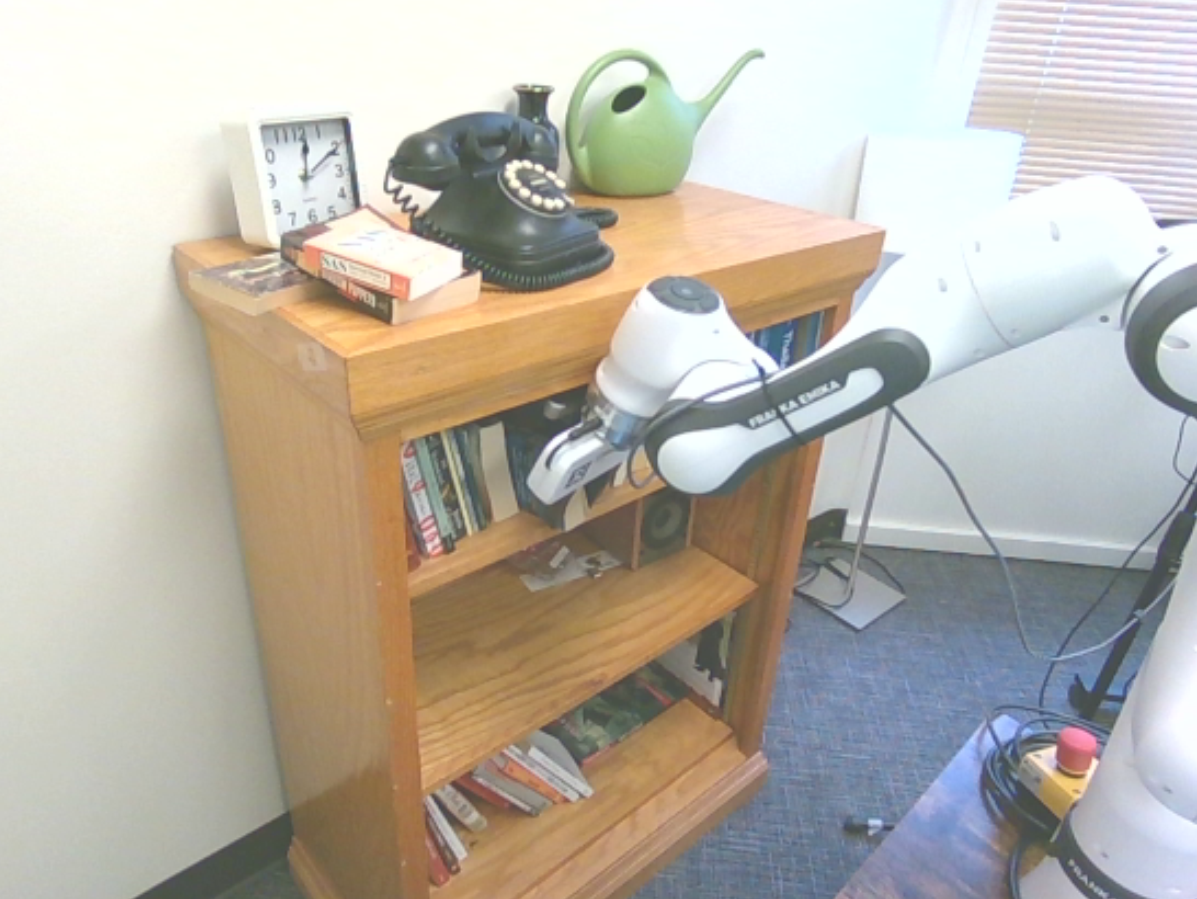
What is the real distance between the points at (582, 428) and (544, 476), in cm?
6.6
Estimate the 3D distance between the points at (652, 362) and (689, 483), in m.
0.128
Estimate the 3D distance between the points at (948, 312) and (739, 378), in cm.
19.8
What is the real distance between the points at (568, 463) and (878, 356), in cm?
33.1
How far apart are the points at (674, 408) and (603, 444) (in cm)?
15.9
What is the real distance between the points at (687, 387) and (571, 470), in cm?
16.4
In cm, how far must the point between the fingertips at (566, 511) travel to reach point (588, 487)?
4.0
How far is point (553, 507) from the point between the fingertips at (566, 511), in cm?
5.1
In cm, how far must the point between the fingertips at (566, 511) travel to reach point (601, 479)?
6.3
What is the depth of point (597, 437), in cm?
91.5
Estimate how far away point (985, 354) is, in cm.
68.3
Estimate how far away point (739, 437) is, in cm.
74.8
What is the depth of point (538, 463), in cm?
91.4
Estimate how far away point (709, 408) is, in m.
0.756
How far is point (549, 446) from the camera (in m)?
0.901
